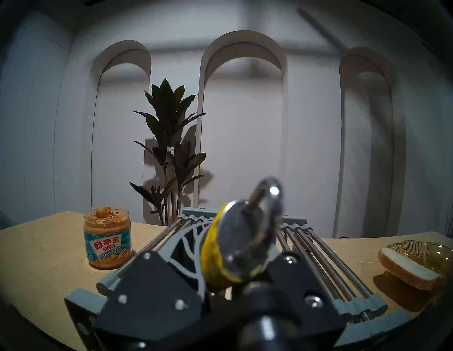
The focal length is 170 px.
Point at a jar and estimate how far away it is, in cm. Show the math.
Position in the image: (107, 226)
Edge pixels: (84, 238), (130, 237)
Size in pixels = √((130 − 84)² + (238 − 237)²) = 46 px
Physical size ≈ 7.0 cm
Depth = focal length × physical size ÷ size in pixels = 170 × 7.0 ÷ 46 = 25.9 cm
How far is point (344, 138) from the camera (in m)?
1.59
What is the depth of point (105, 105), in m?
1.79
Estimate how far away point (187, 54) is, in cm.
150.2
